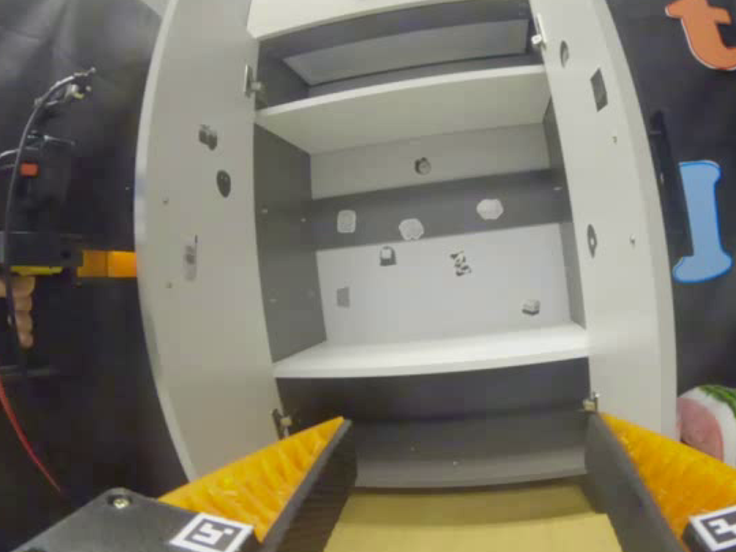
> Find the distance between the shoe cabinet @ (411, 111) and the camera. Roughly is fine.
63 centimetres
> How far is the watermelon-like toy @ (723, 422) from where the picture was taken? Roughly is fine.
54 centimetres
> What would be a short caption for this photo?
Gripper facing an open, empty cabinet
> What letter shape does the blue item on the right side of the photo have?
A capital I
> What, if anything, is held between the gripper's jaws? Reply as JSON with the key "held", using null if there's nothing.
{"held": null}
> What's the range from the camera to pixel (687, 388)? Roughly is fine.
70 centimetres
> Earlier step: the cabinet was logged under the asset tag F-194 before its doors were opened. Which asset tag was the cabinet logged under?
F-194
